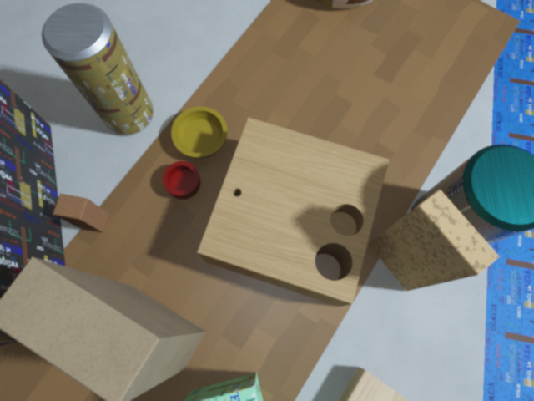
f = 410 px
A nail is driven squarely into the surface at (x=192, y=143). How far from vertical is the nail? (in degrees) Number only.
0

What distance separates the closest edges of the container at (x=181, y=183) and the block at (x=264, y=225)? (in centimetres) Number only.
3

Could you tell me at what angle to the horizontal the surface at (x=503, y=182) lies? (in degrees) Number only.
0

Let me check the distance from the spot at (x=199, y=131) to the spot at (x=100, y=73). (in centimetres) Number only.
12

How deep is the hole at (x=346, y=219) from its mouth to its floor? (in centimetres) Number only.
3

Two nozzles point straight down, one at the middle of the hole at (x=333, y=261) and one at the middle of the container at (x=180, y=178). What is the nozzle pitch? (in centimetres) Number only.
16

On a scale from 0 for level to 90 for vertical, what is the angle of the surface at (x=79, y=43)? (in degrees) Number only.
0

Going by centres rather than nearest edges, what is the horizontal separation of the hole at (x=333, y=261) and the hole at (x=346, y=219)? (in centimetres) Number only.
4

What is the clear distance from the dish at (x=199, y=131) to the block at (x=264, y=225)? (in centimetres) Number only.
2

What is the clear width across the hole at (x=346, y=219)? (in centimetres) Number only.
3

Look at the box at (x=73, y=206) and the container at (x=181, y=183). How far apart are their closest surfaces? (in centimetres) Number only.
6

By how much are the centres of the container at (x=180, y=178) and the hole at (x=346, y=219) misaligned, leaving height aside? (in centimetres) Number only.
16

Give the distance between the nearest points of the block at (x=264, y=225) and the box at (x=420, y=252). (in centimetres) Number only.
1

